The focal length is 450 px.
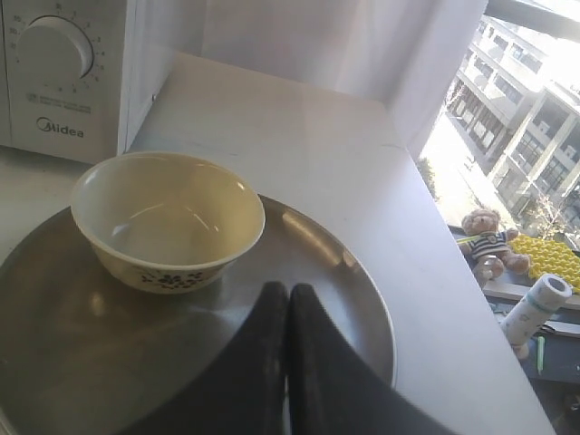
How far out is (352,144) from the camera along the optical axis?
609 mm

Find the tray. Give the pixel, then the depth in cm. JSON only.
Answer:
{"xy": [344, 300], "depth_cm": 33.8}

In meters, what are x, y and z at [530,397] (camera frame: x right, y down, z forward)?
(0.172, 0.140, 0.320)

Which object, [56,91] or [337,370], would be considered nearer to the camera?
[337,370]

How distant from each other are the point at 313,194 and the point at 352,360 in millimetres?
394

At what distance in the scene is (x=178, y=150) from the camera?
0.476 m

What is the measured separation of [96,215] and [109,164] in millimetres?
37

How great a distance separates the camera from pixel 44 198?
363mm

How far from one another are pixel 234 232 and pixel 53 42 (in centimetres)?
18.3

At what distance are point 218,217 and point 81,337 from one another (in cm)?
13.5

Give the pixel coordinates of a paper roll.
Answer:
[536,304]

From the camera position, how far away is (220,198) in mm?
362

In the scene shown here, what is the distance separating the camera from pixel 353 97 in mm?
771

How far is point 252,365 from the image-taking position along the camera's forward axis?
0.078 meters

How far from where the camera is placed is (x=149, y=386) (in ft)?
0.831

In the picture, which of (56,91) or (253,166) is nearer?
(56,91)

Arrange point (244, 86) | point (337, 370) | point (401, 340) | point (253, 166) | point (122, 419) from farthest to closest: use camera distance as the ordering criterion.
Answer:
point (244, 86) > point (253, 166) > point (401, 340) > point (122, 419) > point (337, 370)

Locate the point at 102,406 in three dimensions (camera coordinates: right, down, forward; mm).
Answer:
(-98, 109, 238)

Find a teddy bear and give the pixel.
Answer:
(485, 237)

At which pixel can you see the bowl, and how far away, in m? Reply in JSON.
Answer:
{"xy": [168, 220], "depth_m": 0.354}

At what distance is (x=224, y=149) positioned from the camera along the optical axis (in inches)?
19.92
